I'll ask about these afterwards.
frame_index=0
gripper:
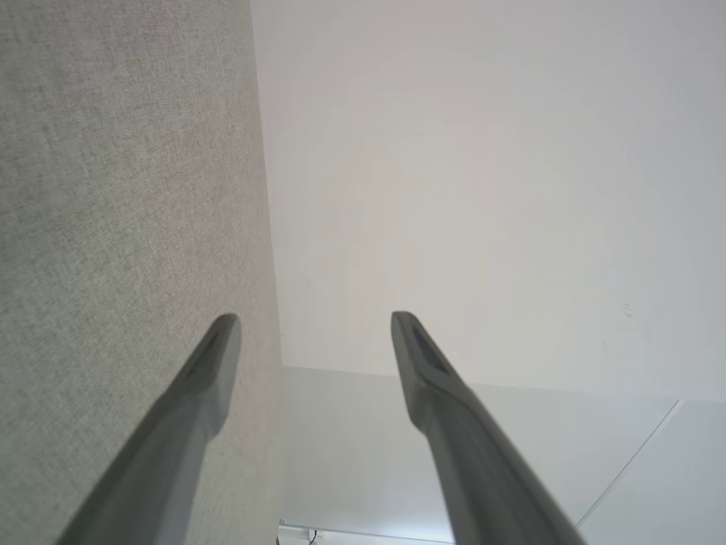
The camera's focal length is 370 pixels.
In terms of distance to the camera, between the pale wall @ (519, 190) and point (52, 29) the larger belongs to the pale wall @ (519, 190).
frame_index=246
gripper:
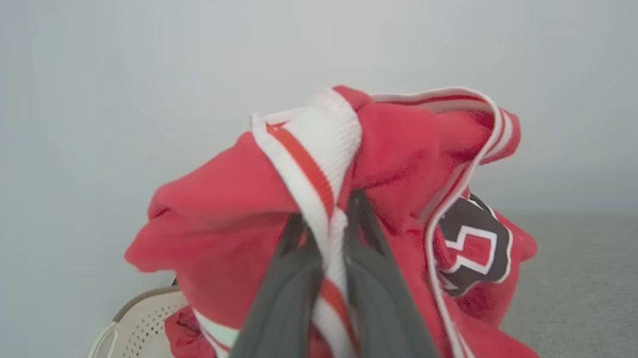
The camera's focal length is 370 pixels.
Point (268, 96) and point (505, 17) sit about 34.4 cm from each other.
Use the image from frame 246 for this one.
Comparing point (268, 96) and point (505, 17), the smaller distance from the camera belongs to point (505, 17).
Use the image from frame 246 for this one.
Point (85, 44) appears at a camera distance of 50.3 cm.
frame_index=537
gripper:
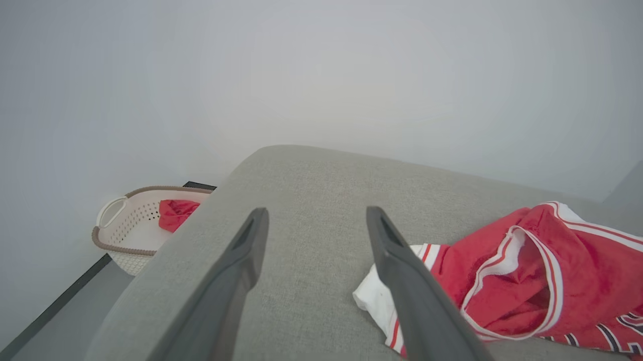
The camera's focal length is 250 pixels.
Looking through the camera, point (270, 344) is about 23.5 cm away.
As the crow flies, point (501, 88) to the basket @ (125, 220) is 104.7 cm.
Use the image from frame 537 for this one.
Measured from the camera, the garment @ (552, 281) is 24.7 cm away.
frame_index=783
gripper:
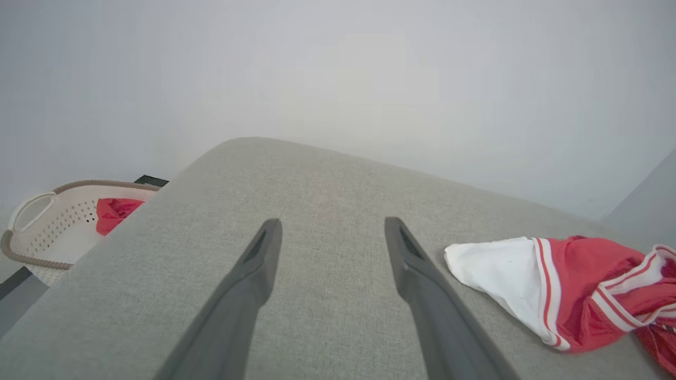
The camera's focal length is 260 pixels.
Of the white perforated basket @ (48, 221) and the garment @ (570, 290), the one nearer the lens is the garment.
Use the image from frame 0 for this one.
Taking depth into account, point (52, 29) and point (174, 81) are 8.9 cm apart.
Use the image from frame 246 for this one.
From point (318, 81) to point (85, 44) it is 31.9 cm.
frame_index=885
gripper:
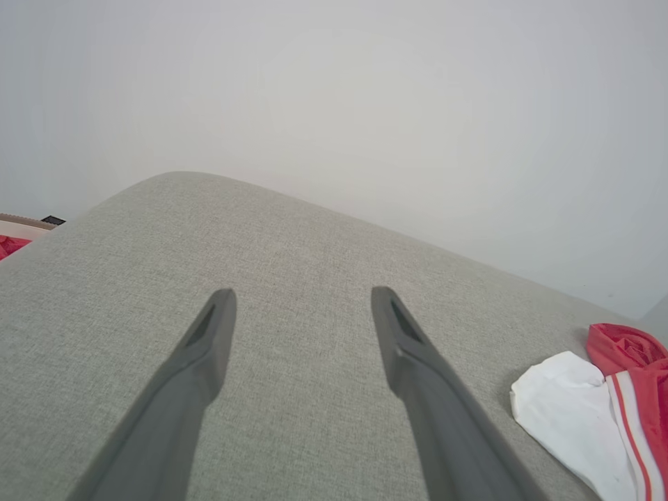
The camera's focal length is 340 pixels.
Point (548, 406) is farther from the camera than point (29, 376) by 8.1 cm.
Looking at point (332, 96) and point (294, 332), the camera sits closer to point (294, 332).
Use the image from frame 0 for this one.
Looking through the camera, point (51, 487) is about 12.3 cm away.
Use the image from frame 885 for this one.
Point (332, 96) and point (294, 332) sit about 46.9 cm from each other.
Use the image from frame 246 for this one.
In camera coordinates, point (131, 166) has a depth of 64.7 cm.
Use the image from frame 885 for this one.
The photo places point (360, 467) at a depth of 19.8 cm.
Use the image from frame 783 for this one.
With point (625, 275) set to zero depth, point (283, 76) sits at 33.7 cm.
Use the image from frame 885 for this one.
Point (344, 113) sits 60.8 cm from the camera.
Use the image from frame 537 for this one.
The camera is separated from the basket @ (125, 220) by 68.4 cm.
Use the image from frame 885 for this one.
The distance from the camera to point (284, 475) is 18.3 cm.
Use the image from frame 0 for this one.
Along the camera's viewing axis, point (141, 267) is 17.2 cm out.
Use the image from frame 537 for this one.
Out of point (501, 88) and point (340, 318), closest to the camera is point (340, 318).
